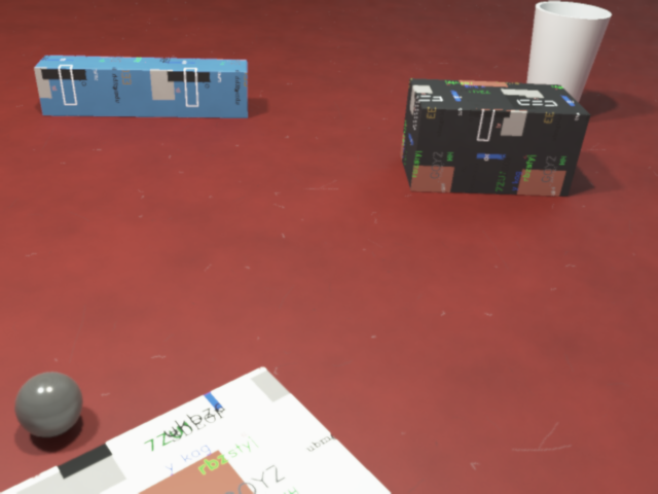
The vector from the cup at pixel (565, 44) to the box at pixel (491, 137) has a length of 18.0 cm.
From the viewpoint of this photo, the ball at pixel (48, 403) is 28.4 cm away.
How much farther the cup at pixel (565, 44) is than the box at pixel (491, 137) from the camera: 11.1 cm.
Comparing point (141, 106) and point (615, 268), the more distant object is point (141, 106).
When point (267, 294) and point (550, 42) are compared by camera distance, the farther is point (550, 42).
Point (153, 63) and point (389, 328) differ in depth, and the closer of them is point (389, 328).
